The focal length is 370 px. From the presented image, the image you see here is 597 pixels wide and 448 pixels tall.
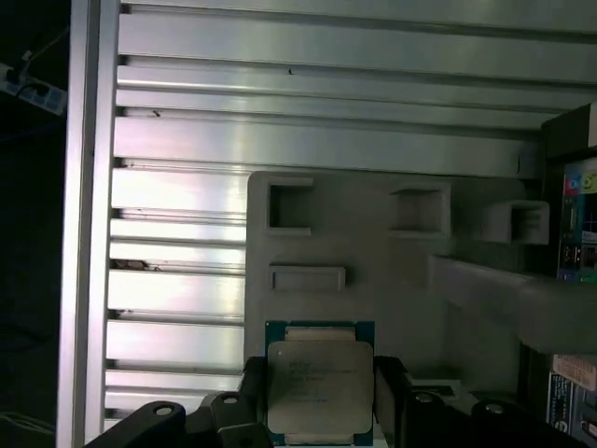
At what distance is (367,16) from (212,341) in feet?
0.92

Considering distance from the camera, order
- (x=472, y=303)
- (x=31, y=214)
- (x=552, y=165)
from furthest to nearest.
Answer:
1. (x=31, y=214)
2. (x=552, y=165)
3. (x=472, y=303)

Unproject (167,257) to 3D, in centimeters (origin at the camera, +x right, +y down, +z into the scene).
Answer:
(-10.1, 2.2, 28.8)

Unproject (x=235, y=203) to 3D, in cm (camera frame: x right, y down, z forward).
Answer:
(-4.8, -2.0, 28.7)

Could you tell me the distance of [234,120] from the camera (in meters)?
0.29

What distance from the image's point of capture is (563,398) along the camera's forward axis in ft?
0.90

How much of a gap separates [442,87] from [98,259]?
30.1 cm

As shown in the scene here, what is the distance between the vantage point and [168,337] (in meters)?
0.29

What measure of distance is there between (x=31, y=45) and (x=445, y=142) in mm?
1244

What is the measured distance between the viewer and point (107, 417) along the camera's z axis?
0.955ft

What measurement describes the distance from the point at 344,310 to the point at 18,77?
121.5 centimetres

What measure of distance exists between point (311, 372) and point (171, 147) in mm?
211

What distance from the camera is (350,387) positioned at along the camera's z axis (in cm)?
14.8

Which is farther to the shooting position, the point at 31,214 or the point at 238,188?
the point at 31,214

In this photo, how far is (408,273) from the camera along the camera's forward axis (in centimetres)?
28.5

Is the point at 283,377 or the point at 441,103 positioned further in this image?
the point at 441,103

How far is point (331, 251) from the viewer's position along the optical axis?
28.3 cm

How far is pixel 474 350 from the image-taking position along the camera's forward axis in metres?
0.29

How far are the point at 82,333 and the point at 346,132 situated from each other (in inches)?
10.22

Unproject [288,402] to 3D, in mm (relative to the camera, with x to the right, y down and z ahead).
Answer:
(-3, 70, 148)

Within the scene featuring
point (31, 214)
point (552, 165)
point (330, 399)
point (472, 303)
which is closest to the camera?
point (330, 399)

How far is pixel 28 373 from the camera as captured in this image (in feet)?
3.56

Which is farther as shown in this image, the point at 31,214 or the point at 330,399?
the point at 31,214
